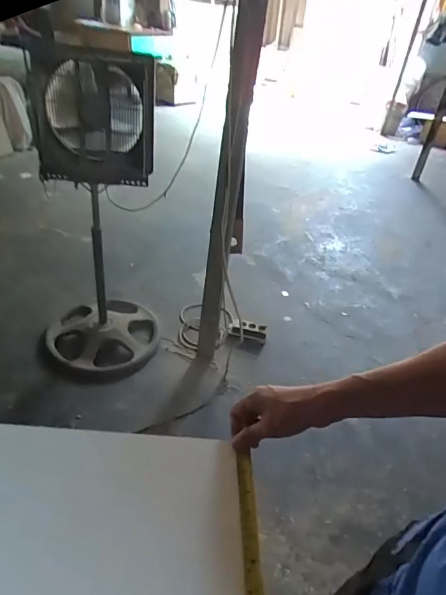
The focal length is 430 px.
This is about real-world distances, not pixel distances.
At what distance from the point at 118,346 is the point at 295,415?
1347 mm

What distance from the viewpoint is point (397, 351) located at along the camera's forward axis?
1951mm

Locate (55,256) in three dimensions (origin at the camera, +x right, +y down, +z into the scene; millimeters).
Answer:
(-824, -202, 2123)

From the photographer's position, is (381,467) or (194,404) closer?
(381,467)

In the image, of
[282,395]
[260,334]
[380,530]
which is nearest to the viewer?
[282,395]

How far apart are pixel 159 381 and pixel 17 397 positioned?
19.72 inches

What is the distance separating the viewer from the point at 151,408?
5.342ft

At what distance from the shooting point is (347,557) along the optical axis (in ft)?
3.976

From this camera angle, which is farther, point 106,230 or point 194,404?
point 106,230

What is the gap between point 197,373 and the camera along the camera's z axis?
1.731 metres

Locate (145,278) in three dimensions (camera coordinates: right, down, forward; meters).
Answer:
(-0.404, -0.098, 2.249)

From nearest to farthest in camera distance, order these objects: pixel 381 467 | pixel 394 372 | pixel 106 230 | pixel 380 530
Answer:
pixel 394 372
pixel 380 530
pixel 381 467
pixel 106 230

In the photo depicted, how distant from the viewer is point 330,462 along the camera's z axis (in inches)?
56.10

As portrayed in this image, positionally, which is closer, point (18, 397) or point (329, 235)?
point (18, 397)

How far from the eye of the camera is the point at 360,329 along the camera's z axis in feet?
6.690

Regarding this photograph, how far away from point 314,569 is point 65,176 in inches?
55.90

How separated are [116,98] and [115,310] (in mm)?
871

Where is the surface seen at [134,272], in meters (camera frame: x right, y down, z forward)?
(-0.456, -0.130, 2.226)

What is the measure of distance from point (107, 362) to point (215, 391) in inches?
18.15

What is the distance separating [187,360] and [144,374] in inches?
7.40

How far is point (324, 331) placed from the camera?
203.0 cm

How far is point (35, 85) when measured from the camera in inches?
53.61

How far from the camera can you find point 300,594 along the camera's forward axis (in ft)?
3.695
